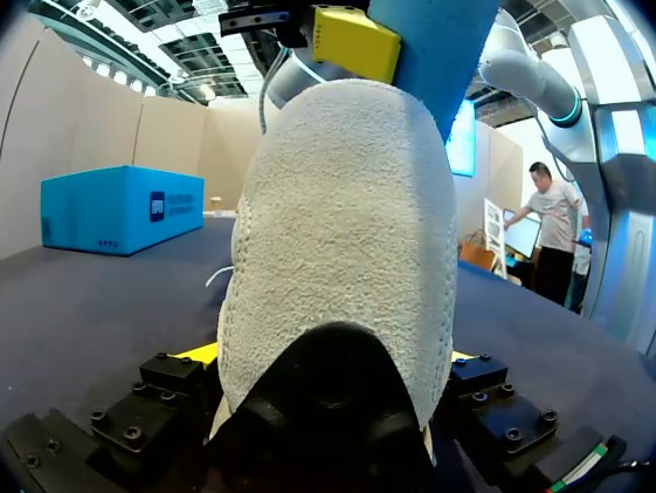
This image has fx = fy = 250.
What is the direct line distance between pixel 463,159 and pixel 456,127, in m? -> 0.274 m
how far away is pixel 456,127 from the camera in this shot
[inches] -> 62.8 in
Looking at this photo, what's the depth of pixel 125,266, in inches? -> 10.0 in
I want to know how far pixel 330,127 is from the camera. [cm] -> 6.3 cm
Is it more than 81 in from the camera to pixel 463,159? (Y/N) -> N
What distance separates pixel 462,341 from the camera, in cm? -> 16.9 cm
